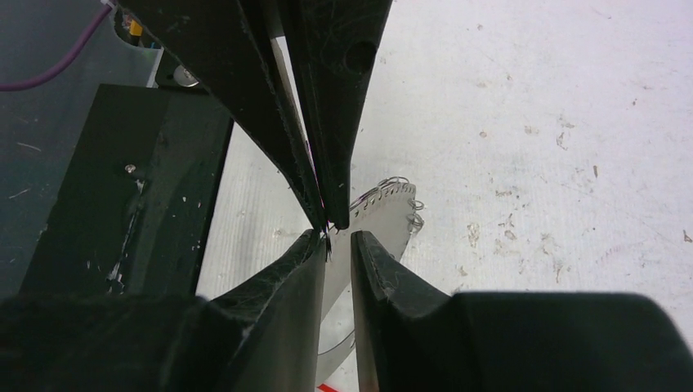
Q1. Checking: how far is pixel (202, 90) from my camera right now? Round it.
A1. 14 inches

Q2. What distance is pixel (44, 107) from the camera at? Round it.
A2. 13 inches

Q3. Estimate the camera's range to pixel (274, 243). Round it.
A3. 12 inches

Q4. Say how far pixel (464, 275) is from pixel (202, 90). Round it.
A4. 12 inches

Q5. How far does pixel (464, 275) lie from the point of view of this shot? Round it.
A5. 12 inches

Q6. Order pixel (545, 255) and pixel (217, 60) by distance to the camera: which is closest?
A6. pixel (217, 60)

